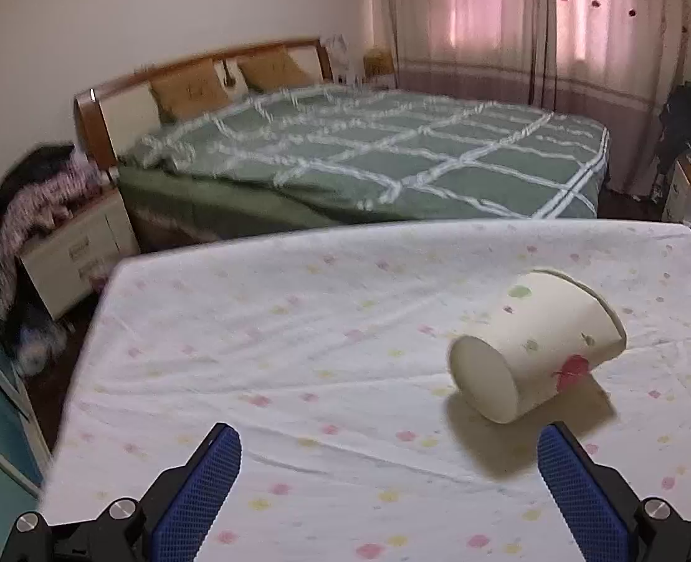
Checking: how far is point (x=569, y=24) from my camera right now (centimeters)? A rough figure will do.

Somewhere near 197 centimeters.

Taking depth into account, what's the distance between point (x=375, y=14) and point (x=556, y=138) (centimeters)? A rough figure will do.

approx 246 centimeters

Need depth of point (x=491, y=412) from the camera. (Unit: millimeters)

Somewhere near 185 millimeters.

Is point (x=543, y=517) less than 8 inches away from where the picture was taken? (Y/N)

Y.

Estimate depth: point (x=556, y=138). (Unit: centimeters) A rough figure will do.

135 centimeters from the camera.

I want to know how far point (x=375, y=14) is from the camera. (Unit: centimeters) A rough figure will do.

Looks like 287 centimeters.

